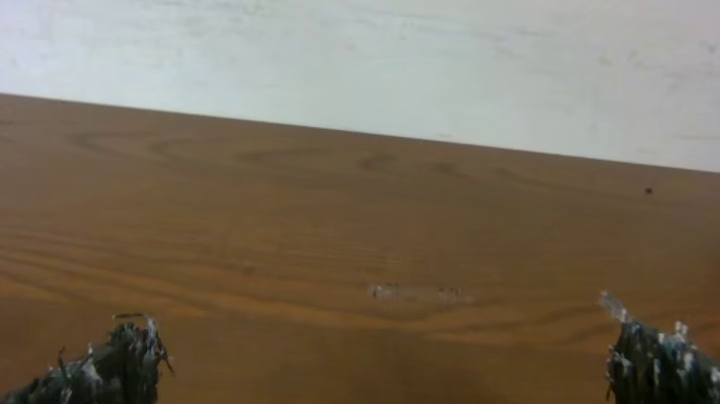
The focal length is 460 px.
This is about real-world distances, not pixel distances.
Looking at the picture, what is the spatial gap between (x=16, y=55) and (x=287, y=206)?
43.6 centimetres

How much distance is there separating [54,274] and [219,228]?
12.6 cm

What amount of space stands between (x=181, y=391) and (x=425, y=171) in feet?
1.173

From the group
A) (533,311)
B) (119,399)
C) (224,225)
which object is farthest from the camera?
(224,225)

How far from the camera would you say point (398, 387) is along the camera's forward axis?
0.286 metres

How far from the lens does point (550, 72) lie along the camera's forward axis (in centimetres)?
56.8

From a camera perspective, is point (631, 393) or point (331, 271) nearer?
point (631, 393)

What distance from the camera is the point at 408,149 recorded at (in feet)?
1.940

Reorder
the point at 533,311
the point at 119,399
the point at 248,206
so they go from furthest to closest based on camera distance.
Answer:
the point at 248,206
the point at 533,311
the point at 119,399

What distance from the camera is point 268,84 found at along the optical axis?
593 millimetres

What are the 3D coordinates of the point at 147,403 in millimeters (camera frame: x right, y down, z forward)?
(-43, 41, 93)

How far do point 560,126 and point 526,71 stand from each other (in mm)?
92

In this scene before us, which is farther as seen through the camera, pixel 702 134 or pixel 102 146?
pixel 702 134

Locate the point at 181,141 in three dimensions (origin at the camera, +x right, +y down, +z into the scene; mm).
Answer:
(-211, -71, 549)

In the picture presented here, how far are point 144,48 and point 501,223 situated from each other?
18.84 inches

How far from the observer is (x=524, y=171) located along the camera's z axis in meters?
0.567

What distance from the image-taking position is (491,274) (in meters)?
0.389

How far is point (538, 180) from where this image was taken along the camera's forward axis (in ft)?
1.809

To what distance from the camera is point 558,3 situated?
0.529 meters

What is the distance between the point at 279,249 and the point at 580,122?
1.444 ft

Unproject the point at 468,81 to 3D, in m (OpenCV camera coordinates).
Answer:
(0.139, -0.154, 0.579)

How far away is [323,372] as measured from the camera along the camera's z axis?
0.956ft

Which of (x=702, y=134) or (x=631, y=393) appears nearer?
(x=631, y=393)
